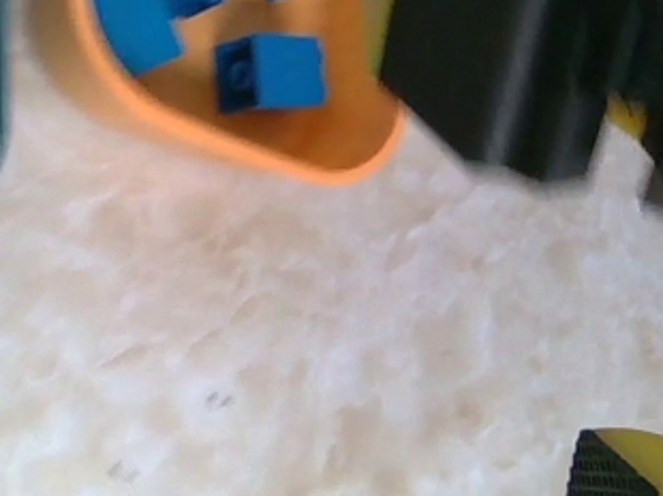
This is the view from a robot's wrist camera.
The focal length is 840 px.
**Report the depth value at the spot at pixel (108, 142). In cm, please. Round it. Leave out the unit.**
34

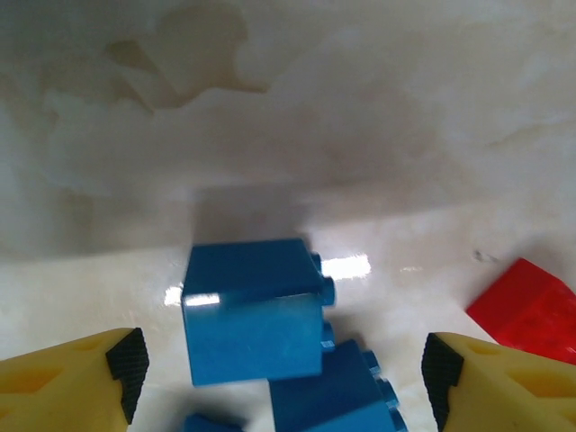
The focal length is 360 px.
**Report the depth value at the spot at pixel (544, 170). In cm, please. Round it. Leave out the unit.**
13

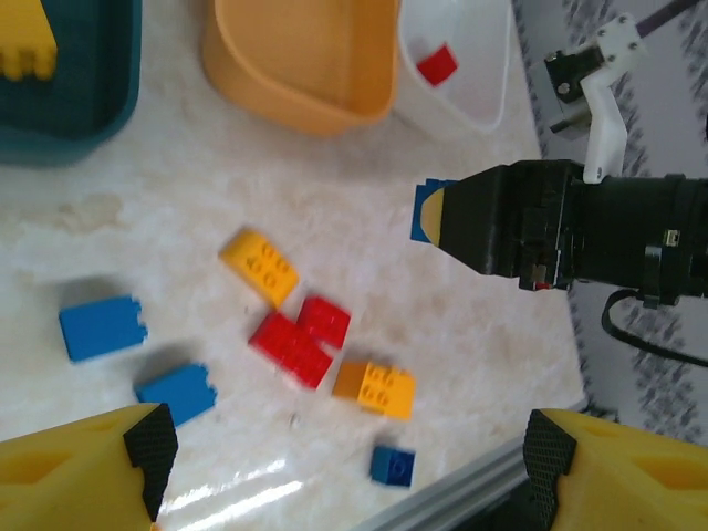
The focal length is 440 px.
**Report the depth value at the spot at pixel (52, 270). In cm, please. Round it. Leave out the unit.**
27

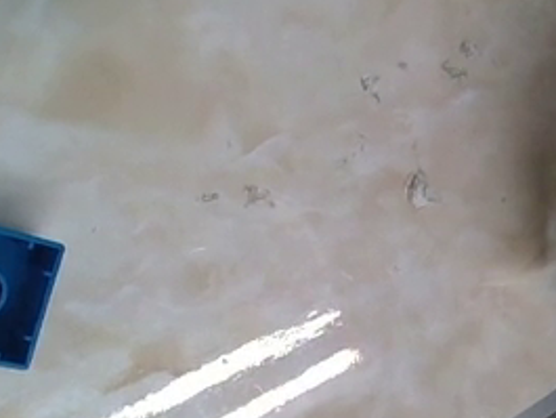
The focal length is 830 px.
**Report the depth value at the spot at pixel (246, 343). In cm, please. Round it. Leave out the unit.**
26

